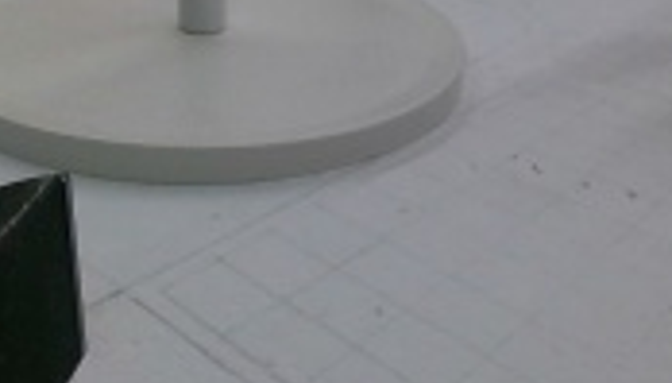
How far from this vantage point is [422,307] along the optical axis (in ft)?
0.679

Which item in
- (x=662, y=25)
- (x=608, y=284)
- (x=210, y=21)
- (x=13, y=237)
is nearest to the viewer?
(x=13, y=237)

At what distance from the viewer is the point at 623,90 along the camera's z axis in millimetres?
351

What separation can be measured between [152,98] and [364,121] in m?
0.072

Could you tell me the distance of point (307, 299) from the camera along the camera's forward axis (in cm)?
20.7

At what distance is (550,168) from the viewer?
280mm

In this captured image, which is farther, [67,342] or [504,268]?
[504,268]

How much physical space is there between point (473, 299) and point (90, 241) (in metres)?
0.101

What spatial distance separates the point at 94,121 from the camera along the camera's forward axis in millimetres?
260

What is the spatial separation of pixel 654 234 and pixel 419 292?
8.0cm

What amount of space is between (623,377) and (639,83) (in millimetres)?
201

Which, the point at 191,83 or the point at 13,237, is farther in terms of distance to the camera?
the point at 191,83

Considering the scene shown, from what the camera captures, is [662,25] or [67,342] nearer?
[67,342]

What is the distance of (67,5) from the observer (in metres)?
0.355

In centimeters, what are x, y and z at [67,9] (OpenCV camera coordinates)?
(-11.5, -7.7, 35.2)

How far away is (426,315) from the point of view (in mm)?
205

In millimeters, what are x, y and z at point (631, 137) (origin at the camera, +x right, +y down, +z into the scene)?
(108, -20, 308)

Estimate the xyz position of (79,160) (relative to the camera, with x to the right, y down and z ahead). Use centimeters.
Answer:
(-7.9, -0.9, 25.3)

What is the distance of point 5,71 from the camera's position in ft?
0.951

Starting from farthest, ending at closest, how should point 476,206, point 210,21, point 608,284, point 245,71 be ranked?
point 210,21 → point 245,71 → point 476,206 → point 608,284

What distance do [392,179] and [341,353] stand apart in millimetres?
87

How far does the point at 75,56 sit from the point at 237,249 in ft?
0.416

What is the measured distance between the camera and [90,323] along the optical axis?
0.192m
